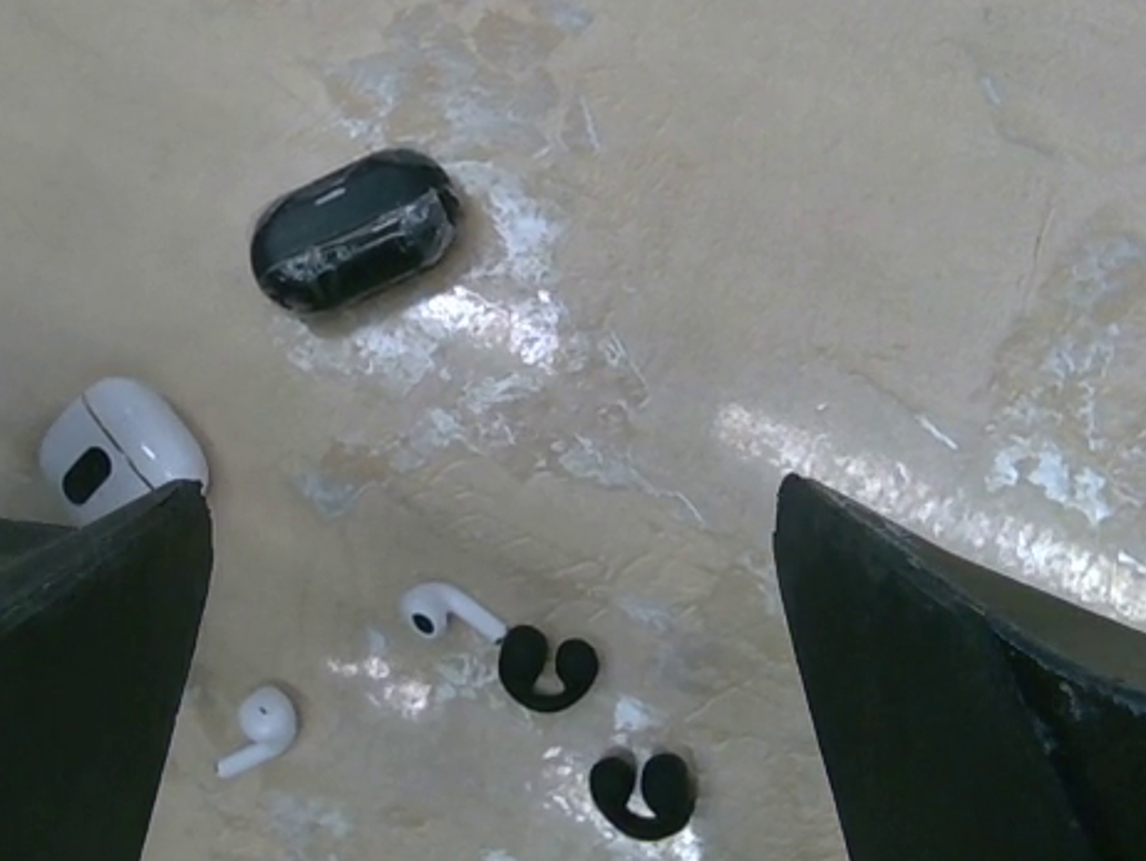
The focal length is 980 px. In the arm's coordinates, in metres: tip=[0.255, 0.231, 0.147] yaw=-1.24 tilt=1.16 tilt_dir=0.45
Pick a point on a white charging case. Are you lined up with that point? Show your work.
White charging case: at (117, 442)
Going straight down, the gripper lands at: (620, 565)
Gap right in the image ~ -0.147 m
Gap up in the image ~ 0.037 m
Image right, in the arm's axes = (cos(yaw), sin(yaw)) = (cos(-1.24), sin(-1.24)) = (0.325, -0.946)
Image up, in the arm's axes = (-sin(yaw), cos(yaw)) = (0.946, 0.325)
Move = gap right * image right + gap up * image up = -0.147 * (0.325, -0.946) + 0.037 * (0.946, 0.325) = (-0.013, 0.151) m
Target = tip + move = (0.255, 0.231) + (-0.013, 0.151) = (0.242, 0.382) m
Distance to move = sqrt((-0.013)**2 + 0.151**2) = 0.152 m
Lined up (within 0.02 m)? 0.152 >= 0.02, so no
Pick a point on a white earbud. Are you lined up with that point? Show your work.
White earbud: at (266, 715)
Going straight down, the gripper lands at: (620, 565)
Gap right in the image ~ -0.101 m
Gap up in the image ~ -0.041 m
Image right, in the arm's axes = (cos(yaw), sin(yaw)) = (cos(-1.24), sin(-1.24)) = (0.325, -0.946)
Image up, in the arm's axes = (-sin(yaw), cos(yaw)) = (0.946, 0.325)
Move = gap right * image right + gap up * image up = -0.101 * (0.325, -0.946) + (-0.041) * (0.946, 0.325) = (-0.072, 0.082) m
Target = tip + move = (0.255, 0.231) + (-0.072, 0.082) = (0.183, 0.313) m
Distance to move = sqrt((-0.072)**2 + 0.082**2) = 0.109 m
Lined up (within 0.02 m)? 0.109 >= 0.02, so no
